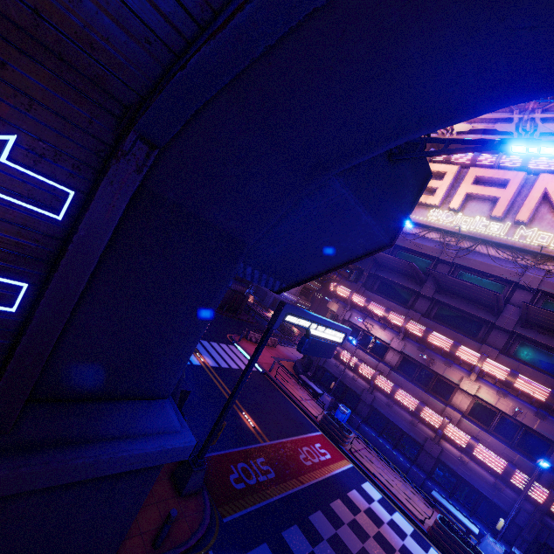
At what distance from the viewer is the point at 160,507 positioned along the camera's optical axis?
8.55m

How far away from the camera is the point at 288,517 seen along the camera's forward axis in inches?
428

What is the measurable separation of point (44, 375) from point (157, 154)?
3.83 m

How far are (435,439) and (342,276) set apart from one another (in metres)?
32.3

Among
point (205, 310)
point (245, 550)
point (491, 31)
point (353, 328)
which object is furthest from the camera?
point (353, 328)

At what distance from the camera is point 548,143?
17.3ft

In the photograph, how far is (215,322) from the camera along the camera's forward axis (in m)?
29.8

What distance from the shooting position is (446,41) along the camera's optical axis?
304 cm

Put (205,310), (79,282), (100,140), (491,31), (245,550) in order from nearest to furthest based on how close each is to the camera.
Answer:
(491,31)
(100,140)
(79,282)
(205,310)
(245,550)

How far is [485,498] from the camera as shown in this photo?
16.6m

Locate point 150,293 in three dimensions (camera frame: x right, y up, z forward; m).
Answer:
(-2.24, -0.29, 4.97)

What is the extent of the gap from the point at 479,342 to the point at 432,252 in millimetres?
7160

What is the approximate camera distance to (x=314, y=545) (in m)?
10.3

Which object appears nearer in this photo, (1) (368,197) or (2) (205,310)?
(2) (205,310)

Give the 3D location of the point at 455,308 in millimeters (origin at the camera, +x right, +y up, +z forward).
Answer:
(12862, -2236, 20135)

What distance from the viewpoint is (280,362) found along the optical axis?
27566 mm

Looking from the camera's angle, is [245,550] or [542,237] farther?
[542,237]

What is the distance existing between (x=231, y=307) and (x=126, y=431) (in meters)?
31.2

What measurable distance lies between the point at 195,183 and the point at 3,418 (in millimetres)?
4419

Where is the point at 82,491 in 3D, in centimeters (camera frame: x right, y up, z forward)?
(-356, -393, 509)

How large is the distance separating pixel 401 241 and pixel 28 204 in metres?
24.7

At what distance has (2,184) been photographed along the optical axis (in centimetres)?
327

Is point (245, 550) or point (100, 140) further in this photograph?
point (245, 550)
